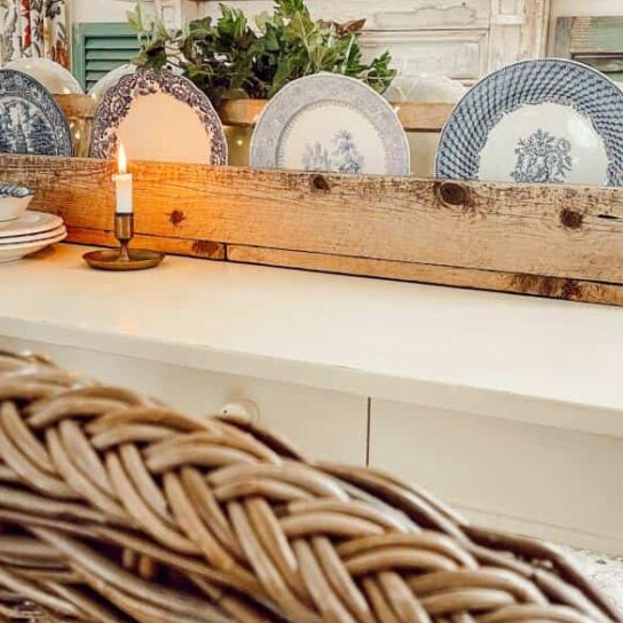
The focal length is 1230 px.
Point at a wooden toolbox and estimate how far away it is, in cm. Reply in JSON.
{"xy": [387, 219], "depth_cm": 153.3}
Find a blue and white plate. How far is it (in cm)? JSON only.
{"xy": [546, 128], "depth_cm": 151.0}
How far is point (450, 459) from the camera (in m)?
1.206
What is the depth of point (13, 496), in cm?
73.4
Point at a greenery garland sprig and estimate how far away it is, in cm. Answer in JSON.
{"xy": [258, 49], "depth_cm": 171.5}
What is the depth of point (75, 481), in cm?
72.0
